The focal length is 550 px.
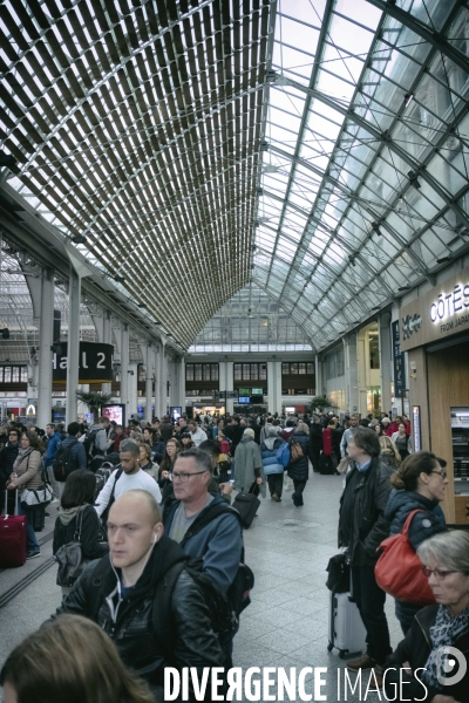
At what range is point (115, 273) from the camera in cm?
2284

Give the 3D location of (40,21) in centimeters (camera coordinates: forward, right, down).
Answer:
(1033, -361, -614)

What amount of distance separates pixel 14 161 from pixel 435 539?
39.1ft

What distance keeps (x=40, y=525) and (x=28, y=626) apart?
4906 mm

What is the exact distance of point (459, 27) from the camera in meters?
12.2

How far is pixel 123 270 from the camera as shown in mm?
23375

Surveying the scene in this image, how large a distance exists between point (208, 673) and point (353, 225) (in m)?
26.9

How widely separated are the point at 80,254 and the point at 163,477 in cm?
1304

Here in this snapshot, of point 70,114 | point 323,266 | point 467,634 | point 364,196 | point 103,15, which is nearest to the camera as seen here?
point 467,634

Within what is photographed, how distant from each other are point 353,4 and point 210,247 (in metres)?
17.1

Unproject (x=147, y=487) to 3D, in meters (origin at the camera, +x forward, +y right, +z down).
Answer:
(5.36, -0.84, 1.32)

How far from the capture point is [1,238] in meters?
14.5

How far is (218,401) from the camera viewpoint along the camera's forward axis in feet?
193

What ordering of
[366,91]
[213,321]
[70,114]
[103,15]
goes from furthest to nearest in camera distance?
[213,321], [366,91], [70,114], [103,15]

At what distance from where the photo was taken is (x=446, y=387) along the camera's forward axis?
11023 millimetres

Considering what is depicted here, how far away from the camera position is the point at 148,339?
36625 millimetres

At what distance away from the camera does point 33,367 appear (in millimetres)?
41375

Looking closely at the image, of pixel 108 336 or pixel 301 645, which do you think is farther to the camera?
pixel 108 336

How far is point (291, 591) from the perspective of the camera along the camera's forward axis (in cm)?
629

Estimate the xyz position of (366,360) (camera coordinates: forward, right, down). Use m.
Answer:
(38.66, 9.19, 0.61)

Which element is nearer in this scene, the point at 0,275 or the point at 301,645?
the point at 301,645

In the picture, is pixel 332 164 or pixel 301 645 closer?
pixel 301 645

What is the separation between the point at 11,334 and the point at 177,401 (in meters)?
16.3
